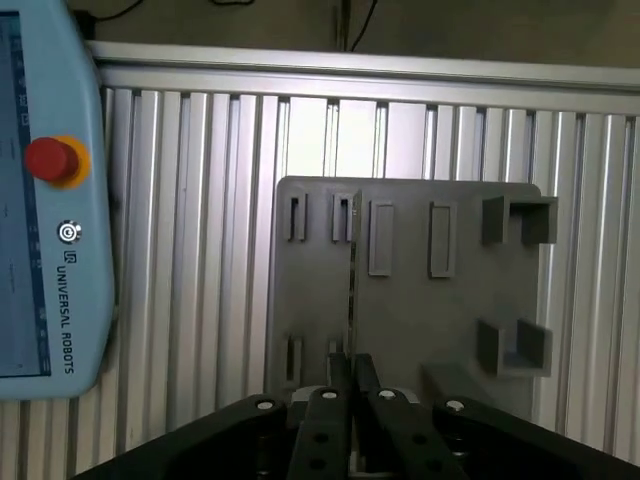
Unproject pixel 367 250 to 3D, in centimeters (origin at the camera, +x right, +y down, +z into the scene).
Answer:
(3.8, 0.5, 30.8)

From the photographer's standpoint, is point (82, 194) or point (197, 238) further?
point (197, 238)

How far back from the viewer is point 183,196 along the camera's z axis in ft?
1.048

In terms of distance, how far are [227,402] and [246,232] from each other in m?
0.138

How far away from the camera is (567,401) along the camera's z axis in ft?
1.036

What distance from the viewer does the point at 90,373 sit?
0.287 m

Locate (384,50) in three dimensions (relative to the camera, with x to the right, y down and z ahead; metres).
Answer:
(0.188, -0.560, 1.129)

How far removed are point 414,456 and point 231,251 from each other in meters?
0.259

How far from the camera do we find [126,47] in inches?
12.29

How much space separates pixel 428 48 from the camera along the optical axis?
1127mm

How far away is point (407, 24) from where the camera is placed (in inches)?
44.43

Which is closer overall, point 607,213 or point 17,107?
point 17,107

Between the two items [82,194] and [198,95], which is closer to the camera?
[82,194]

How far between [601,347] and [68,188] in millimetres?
427

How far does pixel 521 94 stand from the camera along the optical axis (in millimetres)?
314

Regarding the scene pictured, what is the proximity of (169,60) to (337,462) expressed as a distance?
32.8 cm

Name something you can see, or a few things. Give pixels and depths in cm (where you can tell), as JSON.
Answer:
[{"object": "ram", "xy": [352, 290]}, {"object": "light-blue teach pendant", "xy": [45, 199], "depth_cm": 27.7}, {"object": "fixture plate", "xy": [420, 320], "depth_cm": 30.8}]

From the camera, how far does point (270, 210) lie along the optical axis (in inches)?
12.43
